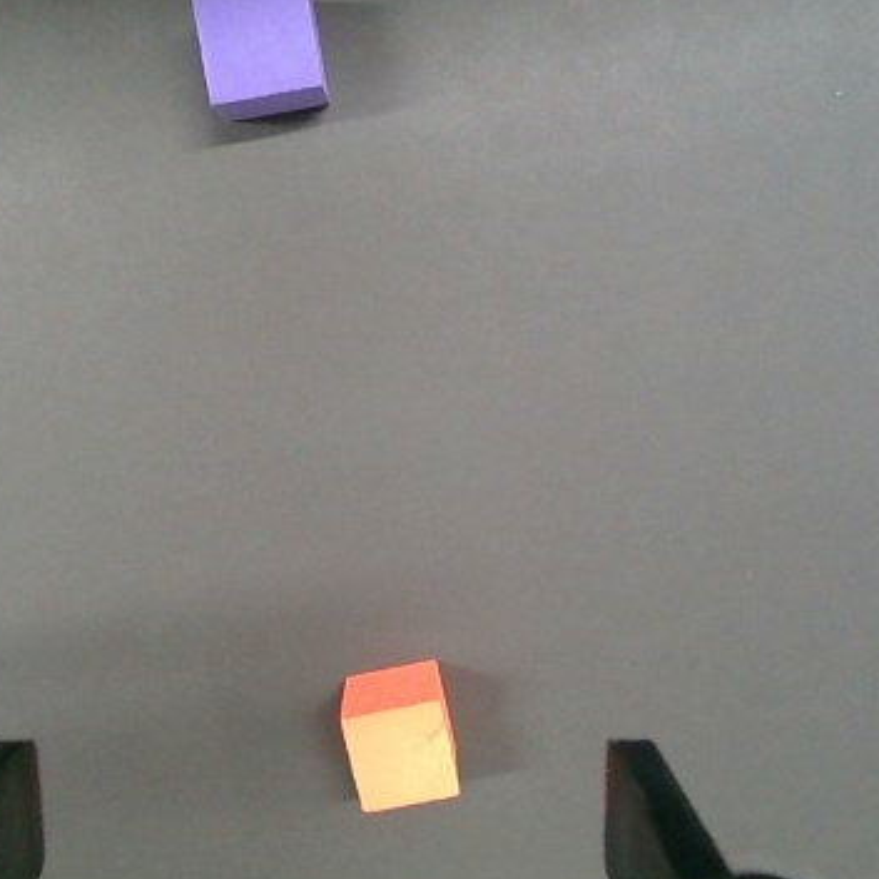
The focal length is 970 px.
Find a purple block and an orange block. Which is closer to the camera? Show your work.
Purple block: at (257, 21), depth ≈ 50.9 cm
Orange block: at (397, 710), depth ≈ 57.2 cm
Depths: 50.9 < 57.2
Answer: purple block
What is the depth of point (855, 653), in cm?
61.3
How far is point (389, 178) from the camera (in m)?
0.574
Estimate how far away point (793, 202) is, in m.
0.568
